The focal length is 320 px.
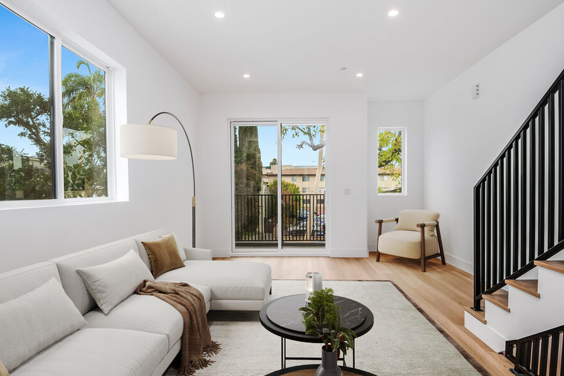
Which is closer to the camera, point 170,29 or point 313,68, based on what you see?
point 170,29

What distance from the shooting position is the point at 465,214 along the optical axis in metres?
4.33

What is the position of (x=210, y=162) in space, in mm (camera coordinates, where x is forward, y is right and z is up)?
(5537, -1234, 429)

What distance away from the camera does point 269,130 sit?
5.59 metres

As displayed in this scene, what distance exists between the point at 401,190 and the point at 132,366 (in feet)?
18.0

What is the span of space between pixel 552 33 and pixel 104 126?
4.37m

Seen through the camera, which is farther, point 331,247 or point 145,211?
point 331,247

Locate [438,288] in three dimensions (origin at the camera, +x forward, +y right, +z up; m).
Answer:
(3.66, 1.86, -1.19)

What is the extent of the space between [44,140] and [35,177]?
30cm

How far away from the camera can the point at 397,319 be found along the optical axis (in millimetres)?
2796

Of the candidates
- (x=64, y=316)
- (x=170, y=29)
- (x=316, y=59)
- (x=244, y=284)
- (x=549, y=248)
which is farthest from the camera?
(x=316, y=59)

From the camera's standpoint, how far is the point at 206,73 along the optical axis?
4552 mm

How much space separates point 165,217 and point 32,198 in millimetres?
1769

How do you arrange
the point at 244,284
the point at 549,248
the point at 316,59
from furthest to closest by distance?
the point at 316,59 → the point at 244,284 → the point at 549,248

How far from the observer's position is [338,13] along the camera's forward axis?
3006mm

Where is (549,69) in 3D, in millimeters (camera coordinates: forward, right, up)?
(2993, 2558, 1128)

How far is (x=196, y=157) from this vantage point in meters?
5.42

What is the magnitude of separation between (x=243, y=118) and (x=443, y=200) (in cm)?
359

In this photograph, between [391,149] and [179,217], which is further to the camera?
[391,149]

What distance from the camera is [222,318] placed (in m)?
2.91

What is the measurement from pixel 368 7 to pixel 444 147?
9.63 feet

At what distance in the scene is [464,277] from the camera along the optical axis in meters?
4.07

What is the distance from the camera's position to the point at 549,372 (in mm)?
1715
